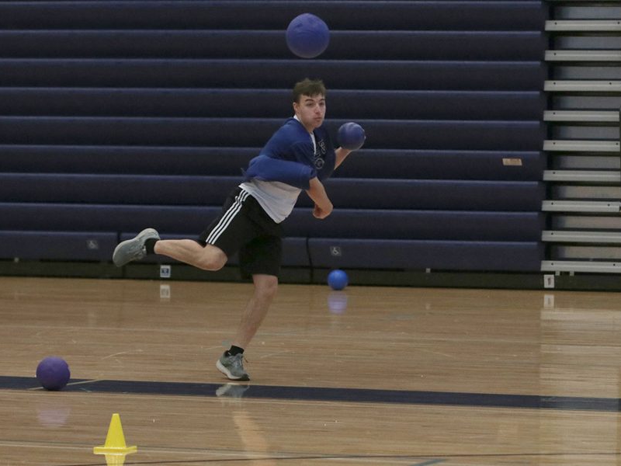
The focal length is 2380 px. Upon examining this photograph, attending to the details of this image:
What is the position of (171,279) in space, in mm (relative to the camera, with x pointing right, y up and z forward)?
(-1310, -441, 22344)

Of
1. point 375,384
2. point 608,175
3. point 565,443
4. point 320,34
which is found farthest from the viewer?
point 608,175

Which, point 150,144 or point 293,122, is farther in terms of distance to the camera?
point 150,144

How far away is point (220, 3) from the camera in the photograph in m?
22.8

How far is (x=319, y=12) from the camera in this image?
2239 centimetres

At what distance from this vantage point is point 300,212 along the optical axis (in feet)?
72.2

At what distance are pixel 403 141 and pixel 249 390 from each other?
1099 cm

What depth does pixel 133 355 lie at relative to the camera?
13203 millimetres

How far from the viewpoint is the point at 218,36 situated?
22734mm

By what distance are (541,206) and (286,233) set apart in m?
2.43

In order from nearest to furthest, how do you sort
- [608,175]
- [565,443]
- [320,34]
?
1. [565,443]
2. [320,34]
3. [608,175]

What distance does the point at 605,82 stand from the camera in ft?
70.6

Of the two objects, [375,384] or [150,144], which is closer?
[375,384]

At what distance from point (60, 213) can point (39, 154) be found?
673mm

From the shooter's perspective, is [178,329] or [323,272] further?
[323,272]

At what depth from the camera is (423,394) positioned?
10.9 meters

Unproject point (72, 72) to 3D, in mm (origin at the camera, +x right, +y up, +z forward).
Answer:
(-2326, 1567, 23234)

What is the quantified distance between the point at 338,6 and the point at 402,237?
2310mm

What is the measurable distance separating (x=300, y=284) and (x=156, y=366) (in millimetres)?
9405

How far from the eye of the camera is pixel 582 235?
21.2 meters

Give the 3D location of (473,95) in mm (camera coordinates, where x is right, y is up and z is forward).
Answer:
(1483, 1256, 21672)

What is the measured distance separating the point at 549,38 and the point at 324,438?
13492 mm

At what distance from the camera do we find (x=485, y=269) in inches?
842
